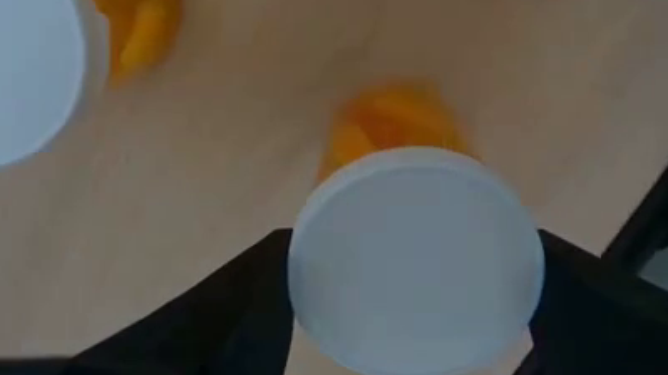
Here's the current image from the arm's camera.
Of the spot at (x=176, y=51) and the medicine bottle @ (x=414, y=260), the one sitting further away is the spot at (x=176, y=51).
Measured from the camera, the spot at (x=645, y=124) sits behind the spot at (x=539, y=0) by 2in.
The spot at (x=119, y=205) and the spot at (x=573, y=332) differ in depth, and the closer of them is the spot at (x=573, y=332).
